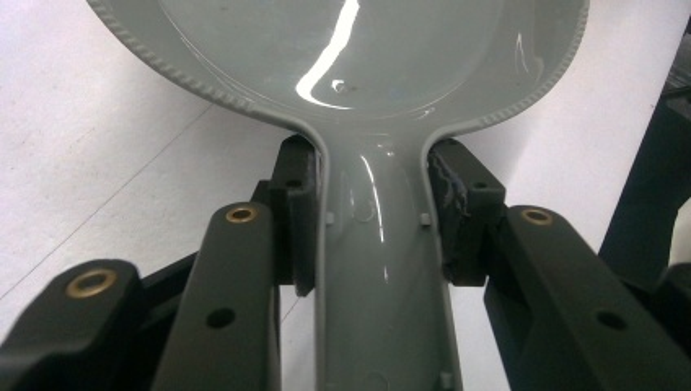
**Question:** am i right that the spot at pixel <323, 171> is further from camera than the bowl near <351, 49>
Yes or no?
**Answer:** no

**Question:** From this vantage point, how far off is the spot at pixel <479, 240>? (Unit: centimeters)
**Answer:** 8.3

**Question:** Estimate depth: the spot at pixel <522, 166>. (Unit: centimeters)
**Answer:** 18.5

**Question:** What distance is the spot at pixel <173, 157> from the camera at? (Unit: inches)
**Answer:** 6.5

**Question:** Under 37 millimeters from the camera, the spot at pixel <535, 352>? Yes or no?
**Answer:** no

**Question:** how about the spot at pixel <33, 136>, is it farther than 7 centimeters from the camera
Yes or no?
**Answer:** yes

